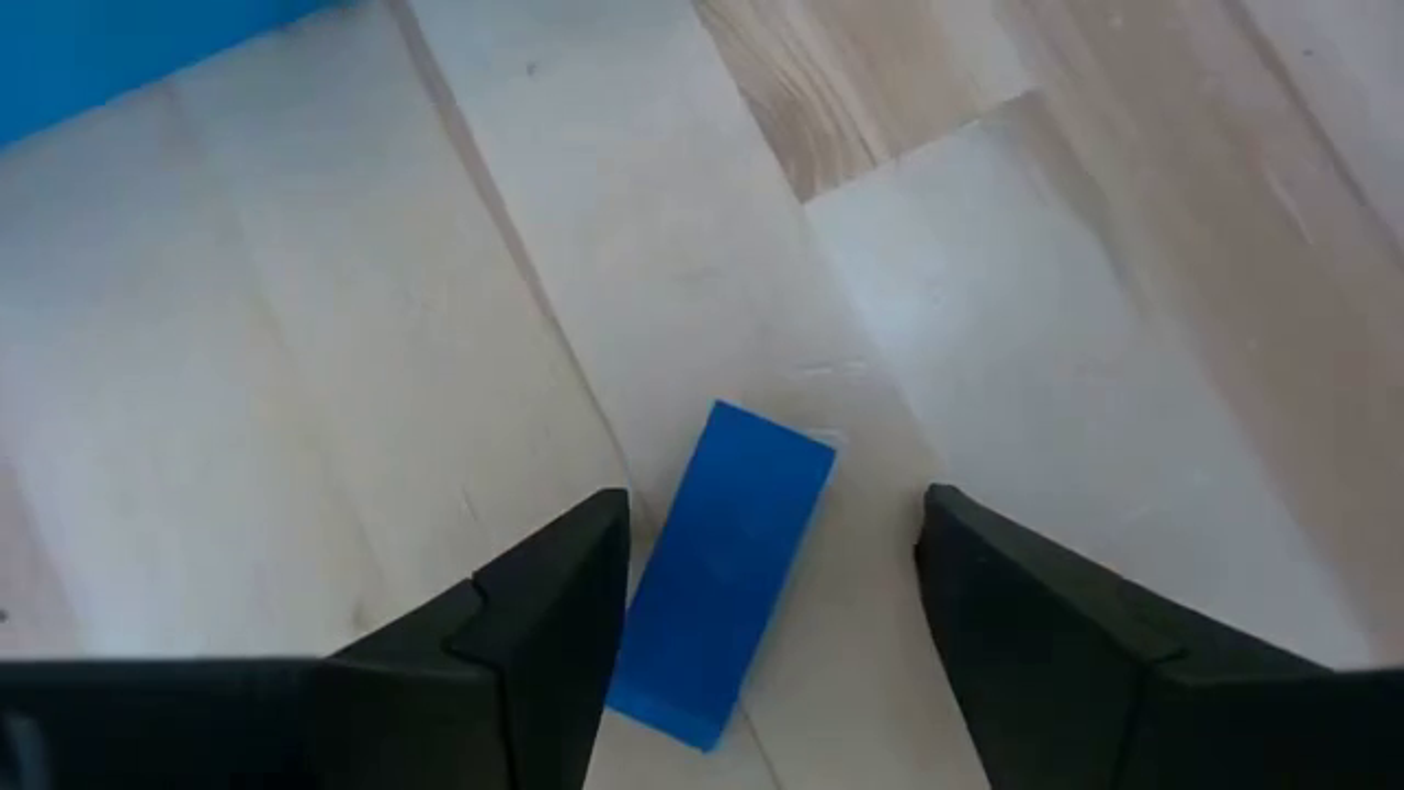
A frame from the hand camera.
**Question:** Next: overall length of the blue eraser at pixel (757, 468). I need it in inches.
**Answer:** Judging from the image, the blue eraser at pixel (757, 468) is about 1.8 inches long.

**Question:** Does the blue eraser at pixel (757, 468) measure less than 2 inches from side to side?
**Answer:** Yep.

